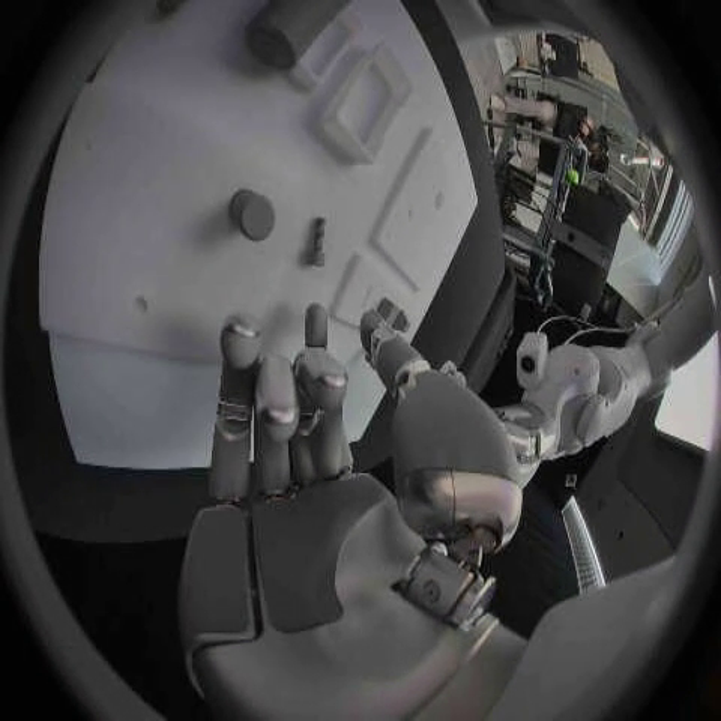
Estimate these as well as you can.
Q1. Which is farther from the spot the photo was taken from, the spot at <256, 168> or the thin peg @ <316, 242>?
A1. The thin peg @ <316, 242>

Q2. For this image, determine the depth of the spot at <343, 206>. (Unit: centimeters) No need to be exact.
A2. ~14 cm

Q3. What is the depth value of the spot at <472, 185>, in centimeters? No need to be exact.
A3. ~22 cm

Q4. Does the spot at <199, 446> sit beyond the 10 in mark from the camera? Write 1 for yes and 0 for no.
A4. 0

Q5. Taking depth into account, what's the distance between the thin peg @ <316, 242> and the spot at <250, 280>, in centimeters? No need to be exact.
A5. ~5 cm

